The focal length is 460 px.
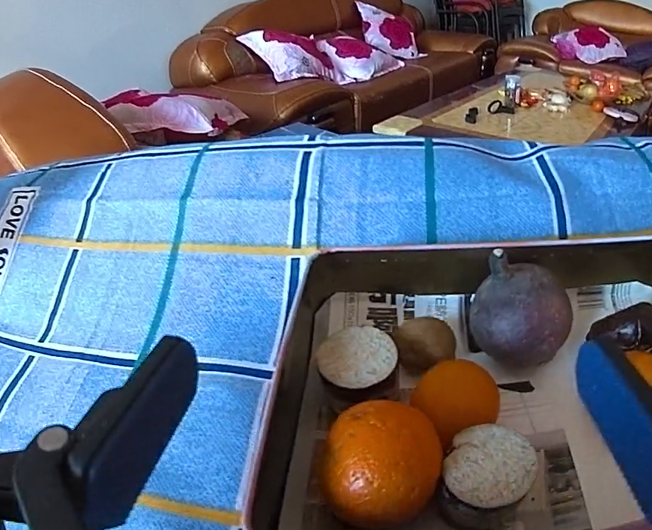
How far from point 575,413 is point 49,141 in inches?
41.88

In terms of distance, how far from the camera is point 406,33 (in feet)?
9.049

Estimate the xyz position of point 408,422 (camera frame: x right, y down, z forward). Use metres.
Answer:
(0.025, 0.052, 0.142)

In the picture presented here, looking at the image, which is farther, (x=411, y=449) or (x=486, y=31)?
(x=486, y=31)

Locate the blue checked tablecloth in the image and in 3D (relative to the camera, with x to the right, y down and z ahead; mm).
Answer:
[174,237], at (-97, -16, 280)

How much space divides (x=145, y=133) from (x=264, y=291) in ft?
3.810

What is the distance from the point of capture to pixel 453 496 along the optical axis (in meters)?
0.132

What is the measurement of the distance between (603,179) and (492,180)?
78mm

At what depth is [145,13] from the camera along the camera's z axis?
6.670 ft

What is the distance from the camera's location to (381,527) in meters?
0.133

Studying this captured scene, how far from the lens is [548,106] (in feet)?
4.942

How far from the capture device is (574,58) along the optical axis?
8.459 feet

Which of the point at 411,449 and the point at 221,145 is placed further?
the point at 221,145

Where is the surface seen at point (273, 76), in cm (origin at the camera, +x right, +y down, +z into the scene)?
(-27.3, -89.7, 207.5)

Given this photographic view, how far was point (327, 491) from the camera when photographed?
13.9cm

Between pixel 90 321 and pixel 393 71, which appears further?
pixel 393 71

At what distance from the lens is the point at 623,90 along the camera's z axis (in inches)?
63.23

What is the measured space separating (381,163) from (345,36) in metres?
2.518
